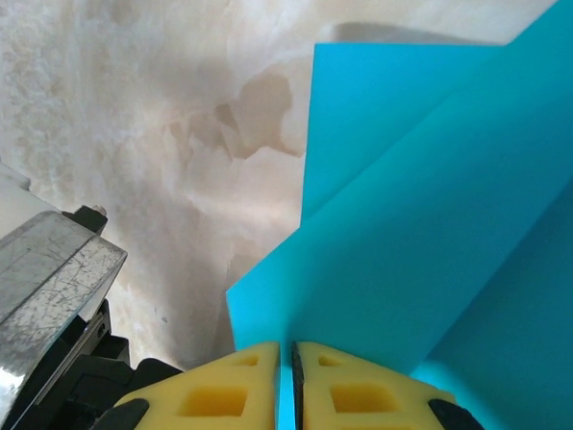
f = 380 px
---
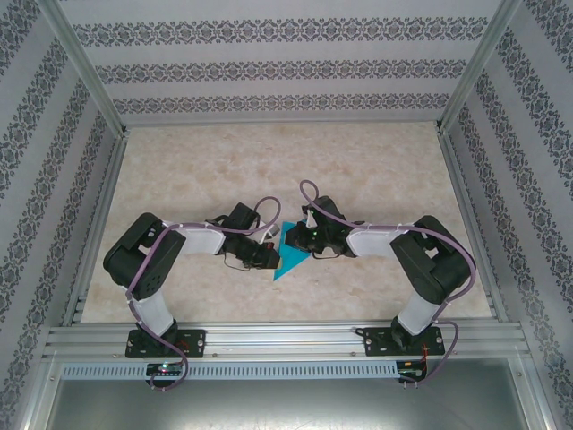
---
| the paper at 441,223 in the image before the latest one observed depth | 8cm |
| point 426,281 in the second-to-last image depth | 8cm |
